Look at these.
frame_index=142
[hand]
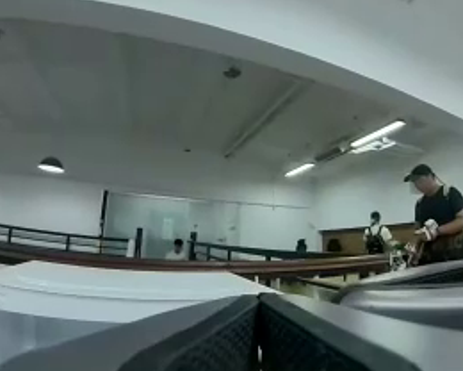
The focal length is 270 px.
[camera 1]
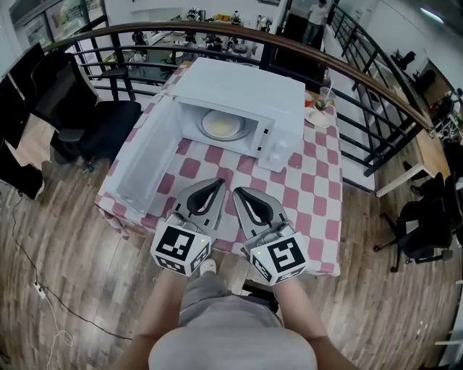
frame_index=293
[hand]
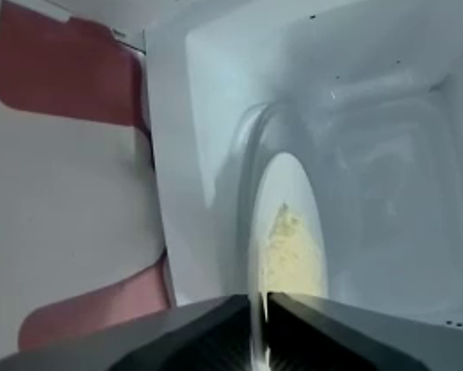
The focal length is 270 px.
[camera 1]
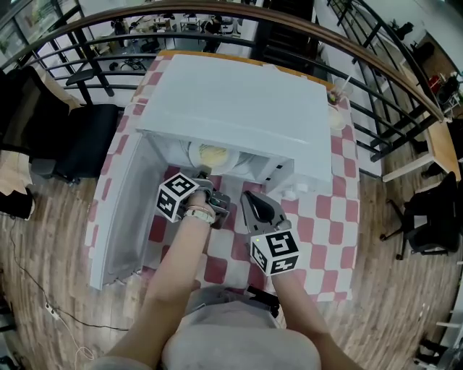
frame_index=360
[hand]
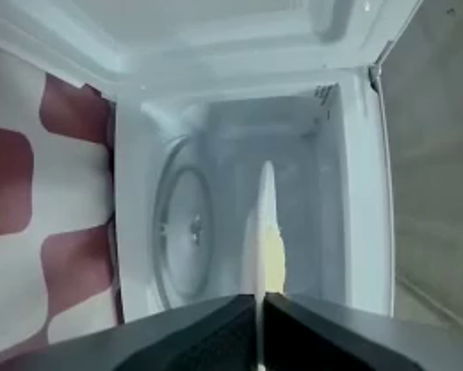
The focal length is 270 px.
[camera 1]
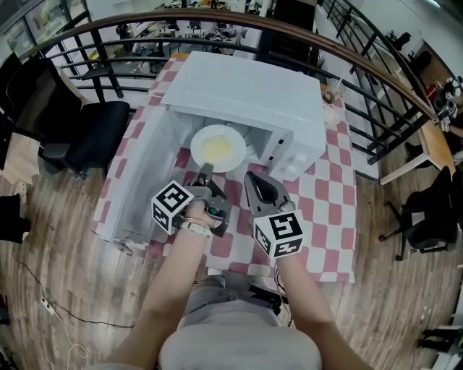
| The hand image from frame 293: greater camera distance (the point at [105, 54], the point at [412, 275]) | The point at [412, 275] |
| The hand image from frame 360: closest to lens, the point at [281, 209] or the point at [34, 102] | The point at [34, 102] |
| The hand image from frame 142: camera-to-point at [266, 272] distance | 0.94 m |
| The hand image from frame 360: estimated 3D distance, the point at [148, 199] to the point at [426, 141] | 4.89 m |
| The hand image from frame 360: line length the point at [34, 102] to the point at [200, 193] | 0.24 m |
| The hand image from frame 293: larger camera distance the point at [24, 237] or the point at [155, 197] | The point at [155, 197] |
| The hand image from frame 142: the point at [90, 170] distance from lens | 5.31 m |
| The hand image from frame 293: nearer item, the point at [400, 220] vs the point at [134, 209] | The point at [134, 209] |
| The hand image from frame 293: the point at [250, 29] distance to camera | 0.12 m |
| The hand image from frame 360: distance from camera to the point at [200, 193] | 0.38 m |
